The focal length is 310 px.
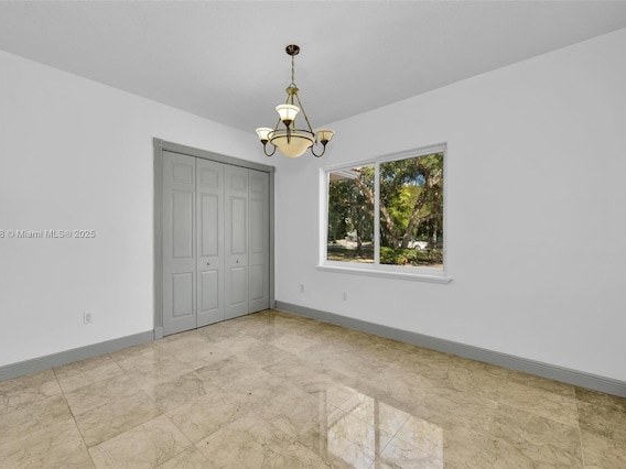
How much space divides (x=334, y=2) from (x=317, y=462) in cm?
296

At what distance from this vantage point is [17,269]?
107 inches

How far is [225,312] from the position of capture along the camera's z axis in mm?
4487

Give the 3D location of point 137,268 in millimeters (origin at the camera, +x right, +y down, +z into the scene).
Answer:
(-2071, 394, 3552)

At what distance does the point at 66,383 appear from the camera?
8.55 ft

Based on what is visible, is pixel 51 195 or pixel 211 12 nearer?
pixel 211 12

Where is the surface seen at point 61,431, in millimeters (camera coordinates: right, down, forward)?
(-1664, 1297, 1983)

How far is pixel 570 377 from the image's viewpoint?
8.78 feet

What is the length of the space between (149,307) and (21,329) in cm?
114

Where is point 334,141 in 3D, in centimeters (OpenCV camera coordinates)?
(30, -132, 436)

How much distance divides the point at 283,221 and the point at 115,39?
313 cm

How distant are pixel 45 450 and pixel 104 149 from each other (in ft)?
9.02

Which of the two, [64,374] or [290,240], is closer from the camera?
[64,374]

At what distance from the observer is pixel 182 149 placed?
3934mm

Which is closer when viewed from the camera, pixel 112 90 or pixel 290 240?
pixel 112 90

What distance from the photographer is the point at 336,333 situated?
13.1 feet

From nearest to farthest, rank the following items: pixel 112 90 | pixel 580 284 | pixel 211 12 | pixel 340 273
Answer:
pixel 211 12 → pixel 580 284 → pixel 112 90 → pixel 340 273

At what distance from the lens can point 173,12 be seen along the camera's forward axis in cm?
222

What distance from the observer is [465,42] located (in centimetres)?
263

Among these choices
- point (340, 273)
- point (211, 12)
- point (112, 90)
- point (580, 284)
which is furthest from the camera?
point (340, 273)

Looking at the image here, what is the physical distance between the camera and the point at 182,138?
3968mm

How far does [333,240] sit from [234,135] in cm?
217

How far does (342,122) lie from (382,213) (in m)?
1.40
